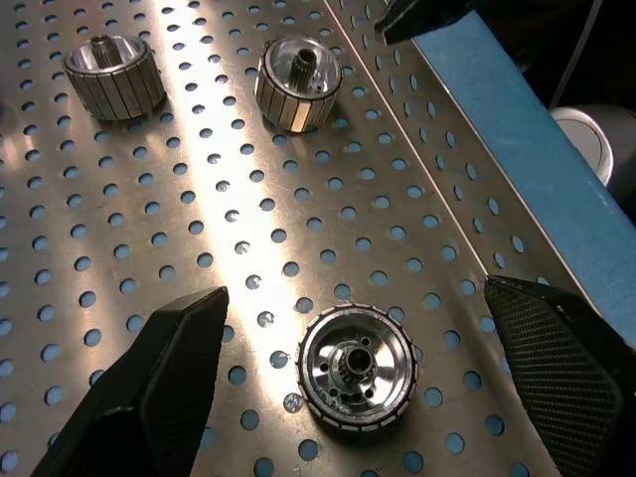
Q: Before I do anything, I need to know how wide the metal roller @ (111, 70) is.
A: 3.4 cm
